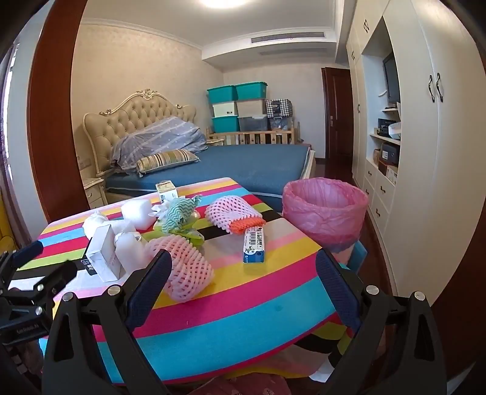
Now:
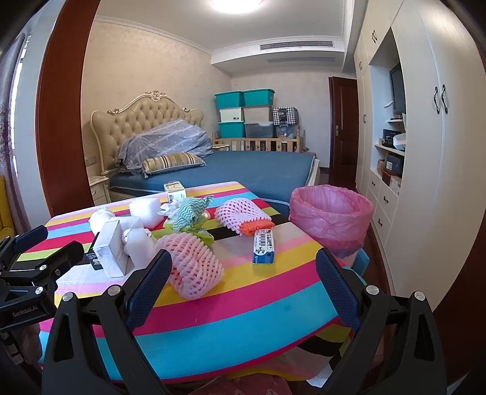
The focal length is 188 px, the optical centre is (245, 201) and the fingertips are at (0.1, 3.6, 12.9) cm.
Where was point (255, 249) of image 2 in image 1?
[245, 248]
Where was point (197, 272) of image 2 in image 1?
[185, 275]
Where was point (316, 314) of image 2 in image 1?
[309, 313]
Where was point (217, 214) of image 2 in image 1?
[207, 213]
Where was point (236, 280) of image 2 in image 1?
[227, 281]
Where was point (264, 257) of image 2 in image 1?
[254, 256]
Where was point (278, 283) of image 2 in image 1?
[270, 282]
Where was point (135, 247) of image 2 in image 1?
[124, 252]
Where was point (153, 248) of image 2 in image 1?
[142, 252]
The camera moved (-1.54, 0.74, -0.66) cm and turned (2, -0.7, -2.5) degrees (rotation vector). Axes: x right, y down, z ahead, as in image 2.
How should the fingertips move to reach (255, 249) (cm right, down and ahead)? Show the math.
Same point in image 1: (245, 248)
Lens distortion: small
Without the rotation = (245, 248) rotated by (-2, 0.7, 2.5) degrees = (245, 255)
Parallax in x = 245 − 255 = -10 px
Pixels from centre = 245 − 245 = 0 px
Depth = (focal length × move right − pixels from centre × move ahead) / parallax = (188 × (-1.54) − 0 × (-0.66)) / (-10) = (-289.52 − 0) / (-10) = -289.52 / (-10) = 29.0 cm
Right of the camera ≈ 1.7 cm
Down from the camera ≈ 7.6 cm
From the fingertips = (right, down, depth) − fingertips = (1.7, 7.6, 29.0) − (0.1, 3.6, 12.9) = (1.6, 4.0, 16.1) cm
Between the fingers? no
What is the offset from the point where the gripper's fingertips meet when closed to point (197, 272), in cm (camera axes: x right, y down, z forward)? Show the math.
Same point in image 1: (185, 275)
Lens distortion: too large to triangulate
Estimated depth ≈ 20.9 cm
Right of the camera ≈ -5.8 cm
Down from the camera ≈ 8.5 cm
From the fingertips = (right, down, depth) − fingertips = (-5.8, 8.5, 20.9) − (0.1, 3.6, 12.9) = (-5.9, 4.9, 8.0) cm
Between the fingers? no
